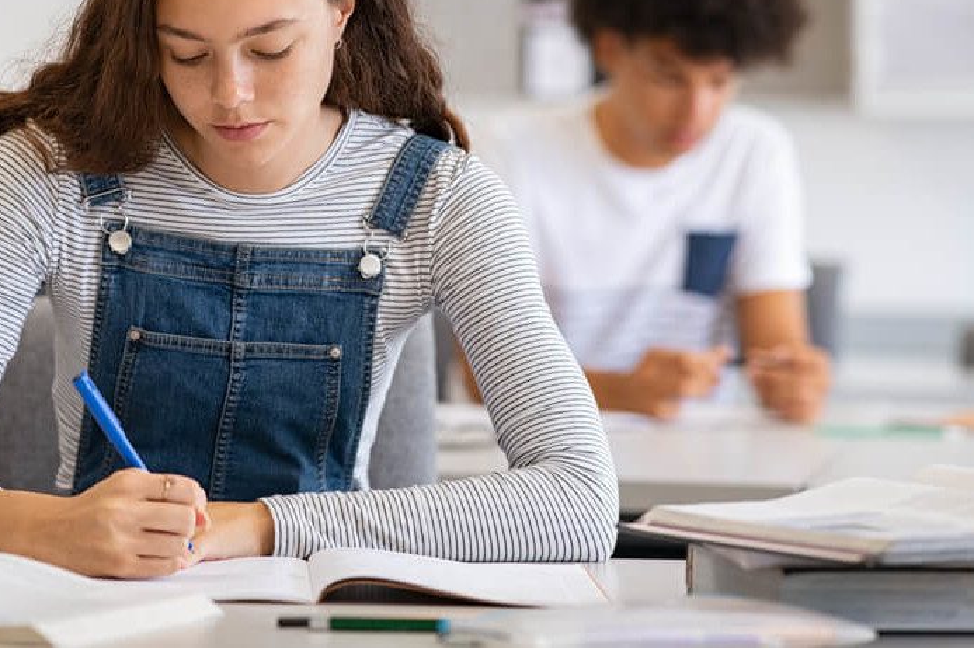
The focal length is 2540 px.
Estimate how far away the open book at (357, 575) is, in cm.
184.9
